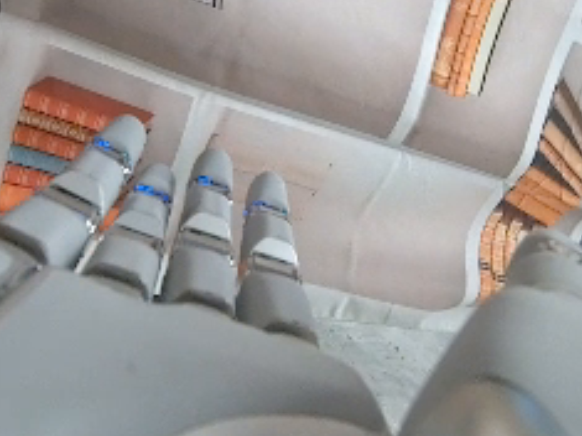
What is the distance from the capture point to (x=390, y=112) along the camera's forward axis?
54.8cm

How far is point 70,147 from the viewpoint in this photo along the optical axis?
19.19 inches

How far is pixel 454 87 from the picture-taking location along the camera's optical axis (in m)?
0.55

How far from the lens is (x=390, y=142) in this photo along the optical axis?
1.854 feet

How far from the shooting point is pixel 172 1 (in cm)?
45.5

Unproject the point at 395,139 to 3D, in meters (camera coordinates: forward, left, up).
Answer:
(0.564, -0.108, 0.076)

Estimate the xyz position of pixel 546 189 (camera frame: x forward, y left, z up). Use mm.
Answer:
(636, -295, 32)

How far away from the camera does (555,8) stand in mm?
559

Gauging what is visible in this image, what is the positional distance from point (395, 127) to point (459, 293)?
0.20 m

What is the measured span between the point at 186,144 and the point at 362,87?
0.584ft

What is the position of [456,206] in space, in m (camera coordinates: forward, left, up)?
(0.620, -0.187, 0.014)

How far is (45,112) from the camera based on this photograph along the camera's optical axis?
469mm

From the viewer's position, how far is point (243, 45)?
48.7 centimetres

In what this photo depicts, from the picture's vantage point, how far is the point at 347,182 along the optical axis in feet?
1.89

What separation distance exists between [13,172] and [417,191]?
1.316 feet

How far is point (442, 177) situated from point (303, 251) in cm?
17.0
